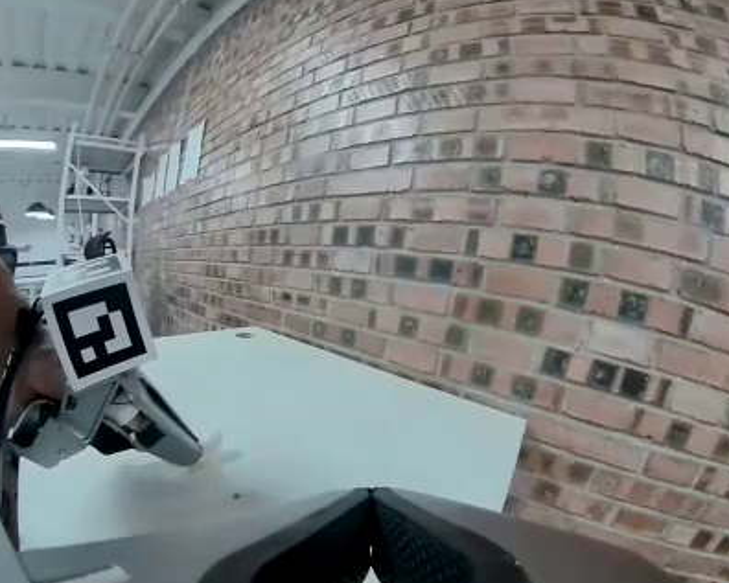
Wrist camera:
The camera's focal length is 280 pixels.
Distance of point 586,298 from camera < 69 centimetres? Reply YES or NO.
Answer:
YES
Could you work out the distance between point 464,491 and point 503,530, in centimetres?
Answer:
Approximately 22.2 centimetres.
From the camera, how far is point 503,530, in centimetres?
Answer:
I'd estimate 5.7 centimetres.
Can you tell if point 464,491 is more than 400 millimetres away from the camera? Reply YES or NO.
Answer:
NO
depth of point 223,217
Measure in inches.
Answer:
Estimated at 40.5 inches.
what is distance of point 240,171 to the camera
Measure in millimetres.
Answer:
Estimated at 962 millimetres.
